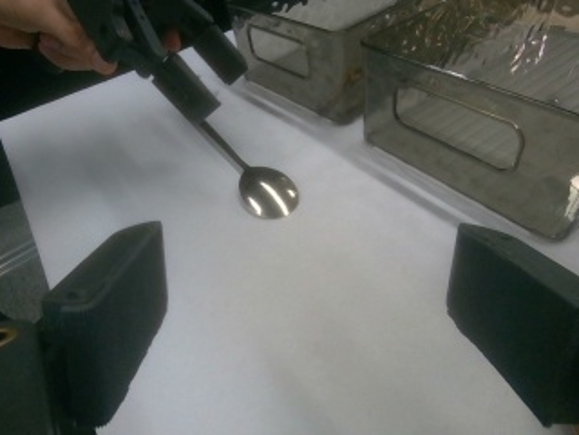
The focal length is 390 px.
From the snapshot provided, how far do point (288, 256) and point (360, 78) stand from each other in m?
0.157

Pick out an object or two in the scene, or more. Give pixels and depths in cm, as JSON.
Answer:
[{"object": "spoon", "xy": [268, 193], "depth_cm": 27.6}]

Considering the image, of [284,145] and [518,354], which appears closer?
[518,354]

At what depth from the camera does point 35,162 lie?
347mm

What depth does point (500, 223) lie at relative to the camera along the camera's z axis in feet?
0.775

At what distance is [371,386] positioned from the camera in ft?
0.589

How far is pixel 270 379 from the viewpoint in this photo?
0.613ft

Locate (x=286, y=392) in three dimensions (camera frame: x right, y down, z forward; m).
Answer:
(-0.001, 0.081, 0.182)

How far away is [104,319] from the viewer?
0.209 feet

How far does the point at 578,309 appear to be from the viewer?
65 millimetres

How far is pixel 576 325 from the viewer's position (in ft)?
0.216

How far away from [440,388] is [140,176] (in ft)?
0.840

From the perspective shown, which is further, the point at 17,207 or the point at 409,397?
the point at 17,207

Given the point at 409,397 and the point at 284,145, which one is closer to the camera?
the point at 409,397

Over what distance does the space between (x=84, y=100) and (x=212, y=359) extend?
0.354 m

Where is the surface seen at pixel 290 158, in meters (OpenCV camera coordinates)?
(0.000, -0.046, 0.305)

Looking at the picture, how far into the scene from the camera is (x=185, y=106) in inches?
9.75

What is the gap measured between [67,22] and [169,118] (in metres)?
0.137
